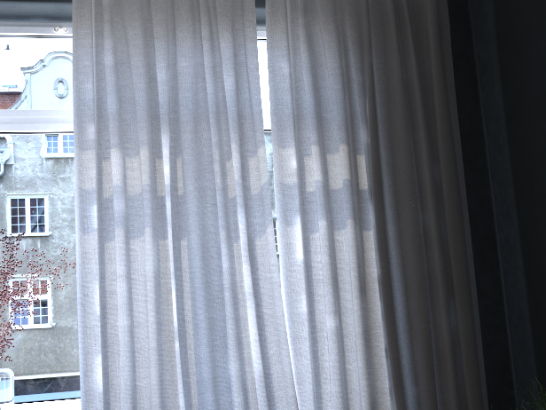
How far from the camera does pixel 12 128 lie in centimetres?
362

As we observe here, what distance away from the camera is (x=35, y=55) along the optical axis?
372 cm

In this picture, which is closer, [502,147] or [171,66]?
[171,66]

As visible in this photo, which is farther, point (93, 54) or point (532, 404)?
point (532, 404)

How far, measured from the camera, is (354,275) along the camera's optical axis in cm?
359

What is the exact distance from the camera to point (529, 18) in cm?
367

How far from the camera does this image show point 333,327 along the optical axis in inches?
139

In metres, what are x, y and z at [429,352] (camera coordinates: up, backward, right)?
(-0.66, -3.58, 0.69)

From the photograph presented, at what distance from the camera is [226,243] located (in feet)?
11.2

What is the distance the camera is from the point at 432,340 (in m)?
3.60

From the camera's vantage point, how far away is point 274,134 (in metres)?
3.59

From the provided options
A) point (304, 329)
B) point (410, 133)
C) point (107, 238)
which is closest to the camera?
point (107, 238)

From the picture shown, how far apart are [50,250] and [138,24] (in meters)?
1.12

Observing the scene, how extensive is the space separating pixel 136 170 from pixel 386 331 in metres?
1.31

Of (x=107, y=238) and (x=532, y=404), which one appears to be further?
(x=532, y=404)

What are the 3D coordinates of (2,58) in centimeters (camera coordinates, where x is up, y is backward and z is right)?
(70, -368, -130)

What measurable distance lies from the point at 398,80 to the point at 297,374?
56.6 inches

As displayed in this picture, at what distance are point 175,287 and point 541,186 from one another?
1.72m

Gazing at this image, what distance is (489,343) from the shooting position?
12.8 ft

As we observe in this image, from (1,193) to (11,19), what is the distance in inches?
33.8

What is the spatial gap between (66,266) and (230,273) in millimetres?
705

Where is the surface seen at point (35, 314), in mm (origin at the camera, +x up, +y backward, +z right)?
(-502, -3554, -1086)

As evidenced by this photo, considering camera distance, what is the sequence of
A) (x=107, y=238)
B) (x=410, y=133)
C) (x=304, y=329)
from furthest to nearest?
(x=410, y=133) → (x=304, y=329) → (x=107, y=238)
